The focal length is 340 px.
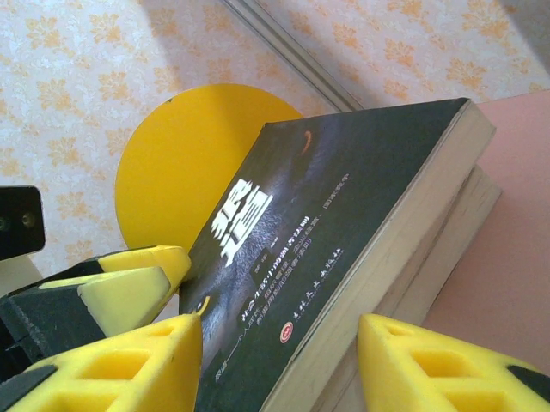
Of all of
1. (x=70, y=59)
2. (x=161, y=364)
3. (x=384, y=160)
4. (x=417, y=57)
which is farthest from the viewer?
(x=70, y=59)

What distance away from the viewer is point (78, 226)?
1.991ft

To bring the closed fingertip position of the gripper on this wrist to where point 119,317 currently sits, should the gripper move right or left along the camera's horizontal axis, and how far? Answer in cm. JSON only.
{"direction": "left", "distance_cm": 7.7}

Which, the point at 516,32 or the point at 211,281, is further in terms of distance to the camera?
the point at 516,32

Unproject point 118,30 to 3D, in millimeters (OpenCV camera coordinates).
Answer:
(-275, -296, 570)

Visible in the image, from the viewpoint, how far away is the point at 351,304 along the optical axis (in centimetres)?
9.1

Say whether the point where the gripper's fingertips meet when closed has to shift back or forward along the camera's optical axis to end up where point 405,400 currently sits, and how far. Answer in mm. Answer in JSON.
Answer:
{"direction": "back", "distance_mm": 33}

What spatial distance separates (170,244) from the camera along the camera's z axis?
0.947 feet

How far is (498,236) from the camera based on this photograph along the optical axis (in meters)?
0.117

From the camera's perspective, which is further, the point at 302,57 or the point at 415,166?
the point at 302,57

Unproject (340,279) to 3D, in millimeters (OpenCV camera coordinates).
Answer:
(17, 21, 93)

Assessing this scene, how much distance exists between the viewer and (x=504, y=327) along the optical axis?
0.098 m

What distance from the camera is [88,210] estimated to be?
0.607 meters

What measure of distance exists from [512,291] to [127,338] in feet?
0.358

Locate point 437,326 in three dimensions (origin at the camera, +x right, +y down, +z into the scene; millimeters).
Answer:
(55, 43, 115)

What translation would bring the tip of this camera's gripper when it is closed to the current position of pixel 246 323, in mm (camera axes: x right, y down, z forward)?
(-12, 10, 32)

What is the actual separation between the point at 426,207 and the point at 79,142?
2.085ft

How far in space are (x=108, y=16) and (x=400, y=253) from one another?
65.8 cm

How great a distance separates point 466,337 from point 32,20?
711 millimetres

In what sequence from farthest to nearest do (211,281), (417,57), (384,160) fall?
(417,57), (211,281), (384,160)

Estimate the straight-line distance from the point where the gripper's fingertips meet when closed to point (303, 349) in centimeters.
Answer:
0.9

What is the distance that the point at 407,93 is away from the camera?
1.779 feet

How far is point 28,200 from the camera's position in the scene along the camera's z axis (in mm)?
204

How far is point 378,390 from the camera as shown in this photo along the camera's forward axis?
0.247 ft

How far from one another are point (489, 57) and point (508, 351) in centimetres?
39.2

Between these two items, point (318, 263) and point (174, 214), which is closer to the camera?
point (318, 263)

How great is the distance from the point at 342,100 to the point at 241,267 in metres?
0.588
